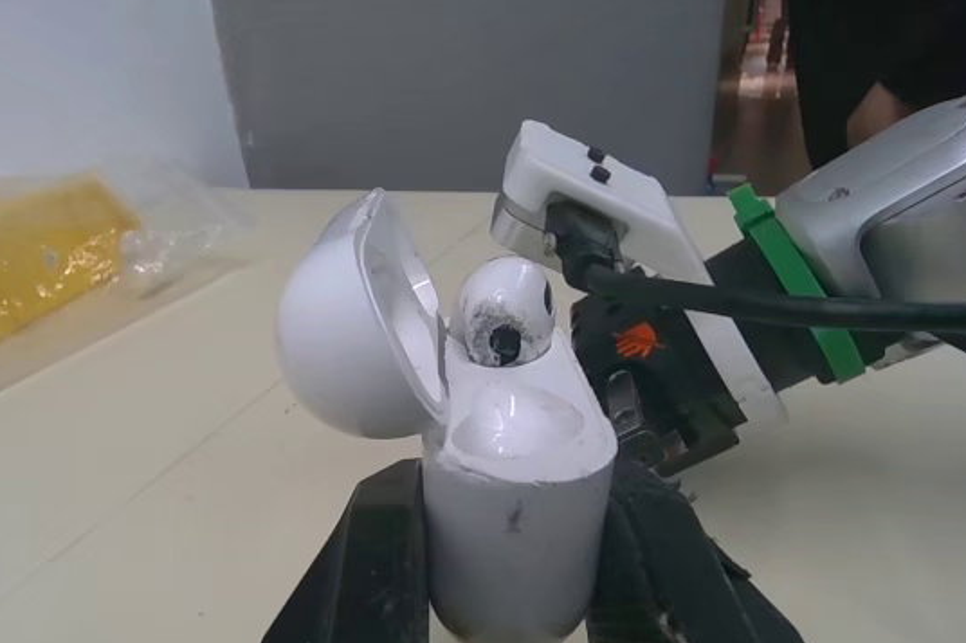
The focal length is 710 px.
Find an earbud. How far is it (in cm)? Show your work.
Location: (505, 310)
Endpoints: (456, 311), (554, 311)
Size in the image = 554 - 456 = 98 px
True size: about 1.1 cm
Distance = focal length * true size / size in the image = 710 * 1.1 / 98 = 8.0 cm
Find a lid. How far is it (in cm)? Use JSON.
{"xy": [361, 337], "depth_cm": 7.1}
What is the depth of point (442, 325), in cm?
8.6
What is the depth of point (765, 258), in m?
0.196
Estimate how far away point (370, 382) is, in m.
0.073
